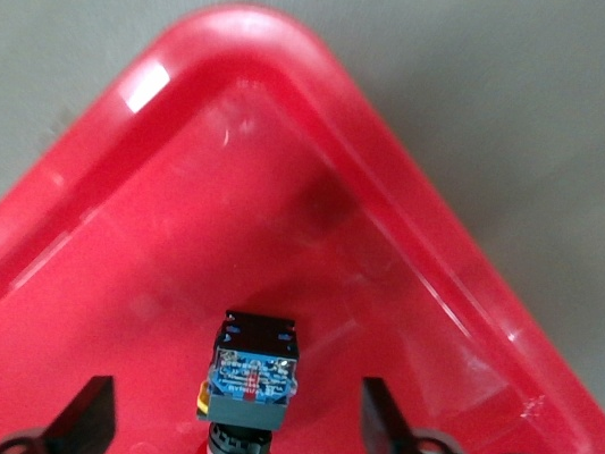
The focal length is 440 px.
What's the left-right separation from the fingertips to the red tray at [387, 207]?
From here, 0.055 meters right.
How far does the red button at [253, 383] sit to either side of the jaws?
Best guess: 0.005 meters right.
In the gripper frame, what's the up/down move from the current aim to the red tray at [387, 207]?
Jog 0.068 meters up.
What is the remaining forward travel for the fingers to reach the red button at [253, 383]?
Still 0.012 meters.
